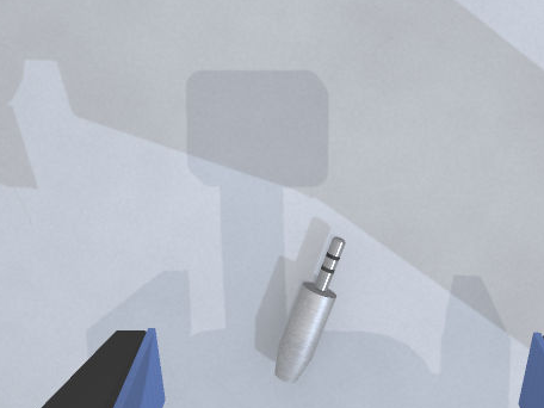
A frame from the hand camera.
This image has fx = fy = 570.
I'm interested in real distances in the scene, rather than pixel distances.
Prompt: How far is the spot at pixel (377, 187) located from the spot at pixel (474, 147)? Roughly is fine. Answer in a sentence.
Response: Measured in 3D, the distance from the spot at pixel (377, 187) to the spot at pixel (474, 147) is 1 inch.

Prompt: How far back from the lens is the plug located at (308, 319)? Roughly is fine. Answer in a sentence.
Response: Measured from the camera, the plug located at (308, 319) is 5 inches away.

Prompt: Estimate the distance from the camera to the spot at pixel (338, 210). Roughly is fine. Answer in a sentence.
Response: In camera coordinates, the spot at pixel (338, 210) has a depth of 6 inches.

Prompt: Is it more than 9 inches from the camera to the spot at pixel (34, 32)?
Response: no

Prompt: The spot at pixel (161, 313) — depth? Roughly is fine. Answer in a sentence.
Response: The spot at pixel (161, 313) has a depth from the camera of 6 inches.

Prompt: Estimate the distance from the camera to the spot at pixel (470, 134). Roughly is fine. Answer in a sentence.
Response: The photo places the spot at pixel (470, 134) at a depth of 5 inches.

